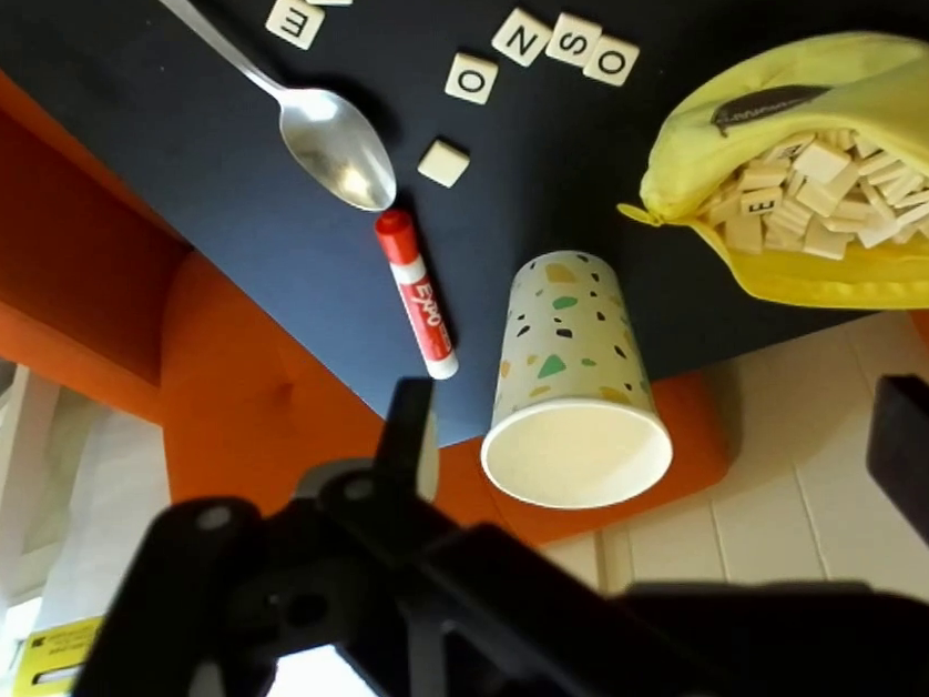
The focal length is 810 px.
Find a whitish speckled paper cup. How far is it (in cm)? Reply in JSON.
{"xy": [568, 343], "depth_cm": 37.3}
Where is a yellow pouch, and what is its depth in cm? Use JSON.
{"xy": [856, 77], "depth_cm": 32.2}
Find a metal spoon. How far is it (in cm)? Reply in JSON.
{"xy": [334, 143], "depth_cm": 36.8}
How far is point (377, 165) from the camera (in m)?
0.371
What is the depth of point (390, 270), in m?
0.442
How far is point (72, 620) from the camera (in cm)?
103.6
